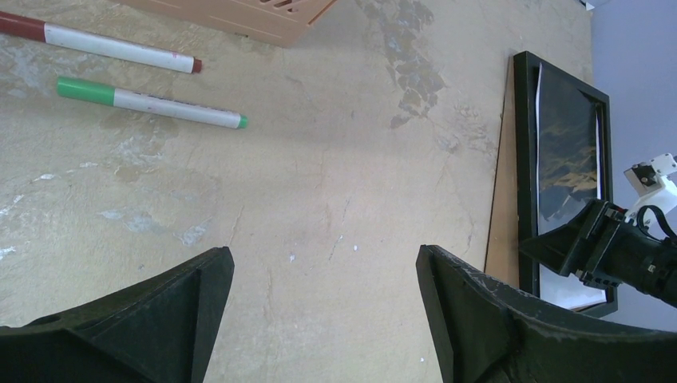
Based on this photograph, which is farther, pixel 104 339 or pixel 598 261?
pixel 598 261

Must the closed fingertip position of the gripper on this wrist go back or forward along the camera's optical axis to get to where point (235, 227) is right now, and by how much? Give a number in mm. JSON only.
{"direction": "forward", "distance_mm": 133}

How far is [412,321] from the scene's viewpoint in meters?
0.390

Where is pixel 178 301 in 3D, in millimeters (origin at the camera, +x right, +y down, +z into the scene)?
(-48, 31, 99)

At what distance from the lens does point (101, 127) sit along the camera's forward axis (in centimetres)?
23.2

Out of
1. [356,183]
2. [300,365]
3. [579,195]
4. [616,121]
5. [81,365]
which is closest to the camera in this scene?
[81,365]

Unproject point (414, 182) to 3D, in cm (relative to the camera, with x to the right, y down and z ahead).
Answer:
(8.3, -1.5, 40.2)

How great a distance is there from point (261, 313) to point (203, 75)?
7.95 inches

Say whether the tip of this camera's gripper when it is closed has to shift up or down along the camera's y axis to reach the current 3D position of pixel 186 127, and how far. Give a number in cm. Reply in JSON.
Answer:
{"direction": "up", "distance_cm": 7.7}

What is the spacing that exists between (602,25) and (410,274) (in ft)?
2.512

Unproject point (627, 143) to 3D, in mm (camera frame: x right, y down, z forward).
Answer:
(585, -106, 698)

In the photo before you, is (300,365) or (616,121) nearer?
(300,365)

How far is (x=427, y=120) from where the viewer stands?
41.8 cm

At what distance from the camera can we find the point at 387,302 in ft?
1.215

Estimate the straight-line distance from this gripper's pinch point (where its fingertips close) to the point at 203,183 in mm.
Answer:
161

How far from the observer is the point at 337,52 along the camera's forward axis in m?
0.347

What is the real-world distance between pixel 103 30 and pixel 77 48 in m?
0.023

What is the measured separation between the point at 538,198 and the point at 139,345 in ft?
1.907

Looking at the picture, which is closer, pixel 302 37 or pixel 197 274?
pixel 197 274

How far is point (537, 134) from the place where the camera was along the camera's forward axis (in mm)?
548

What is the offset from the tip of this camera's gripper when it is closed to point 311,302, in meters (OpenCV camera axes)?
(-0.022, 0.075, 0.171)

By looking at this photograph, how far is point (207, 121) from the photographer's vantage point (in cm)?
26.6

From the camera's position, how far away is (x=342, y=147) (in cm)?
34.6

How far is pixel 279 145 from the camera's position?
30.7 cm

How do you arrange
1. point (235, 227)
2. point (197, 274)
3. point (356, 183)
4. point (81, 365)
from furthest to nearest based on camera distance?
point (356, 183) → point (235, 227) → point (197, 274) → point (81, 365)

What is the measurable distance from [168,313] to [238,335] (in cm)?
20.7

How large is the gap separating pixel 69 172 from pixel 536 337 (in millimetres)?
270
